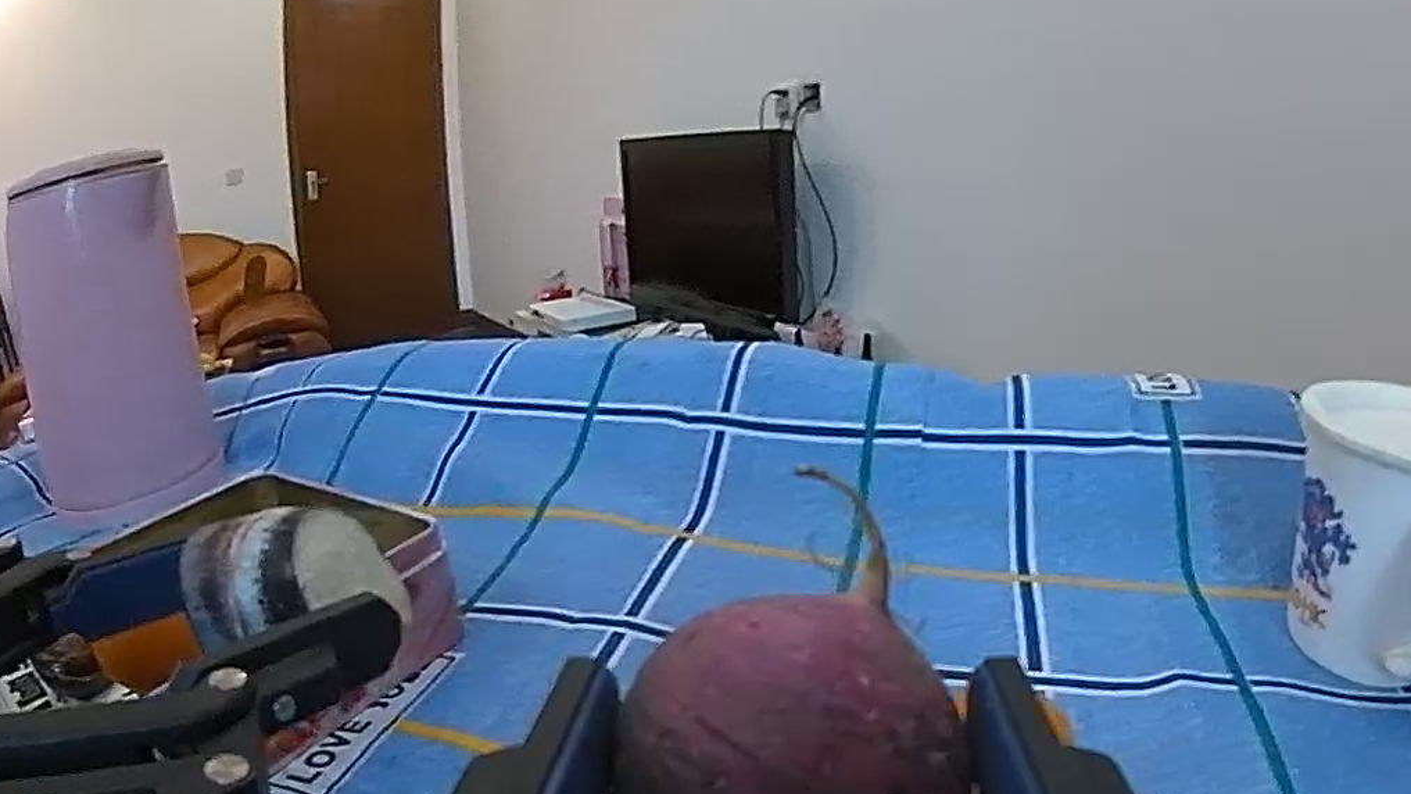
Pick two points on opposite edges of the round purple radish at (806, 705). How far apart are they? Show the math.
True size ≈ 4.3 cm
Edges: (618, 721), (949, 694)
Apparent size = √((949 - 618)² + (721 - 694)²) = 332 px
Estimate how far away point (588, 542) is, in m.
0.385
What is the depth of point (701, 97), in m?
2.230
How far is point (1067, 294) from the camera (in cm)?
145.5
